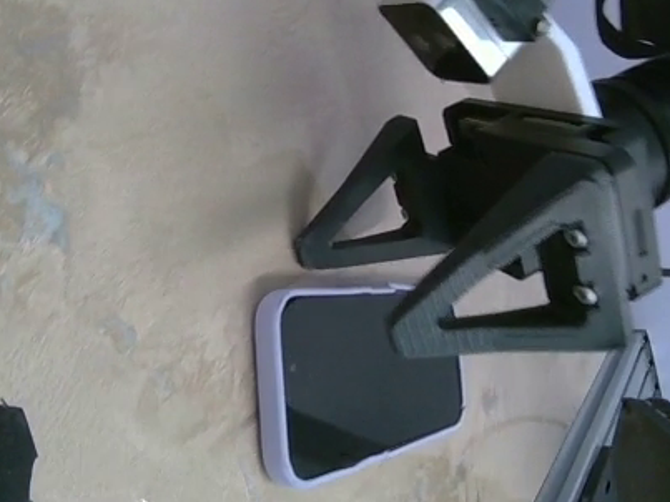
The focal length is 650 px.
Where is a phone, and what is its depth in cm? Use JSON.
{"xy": [344, 404], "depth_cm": 27.0}
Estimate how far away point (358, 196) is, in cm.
27.8
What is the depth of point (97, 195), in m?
0.205
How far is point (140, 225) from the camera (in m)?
0.217
